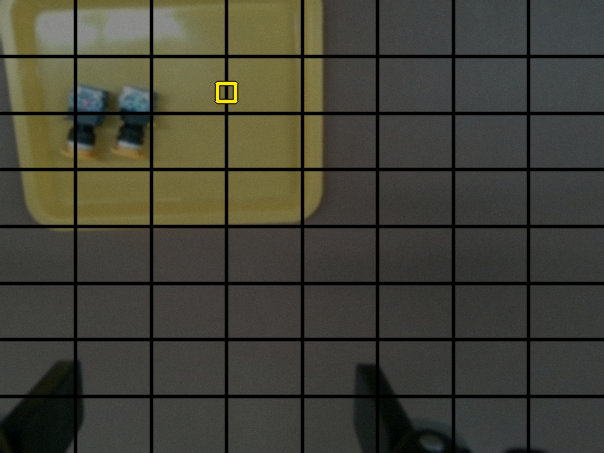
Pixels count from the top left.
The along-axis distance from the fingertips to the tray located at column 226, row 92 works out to 38cm.
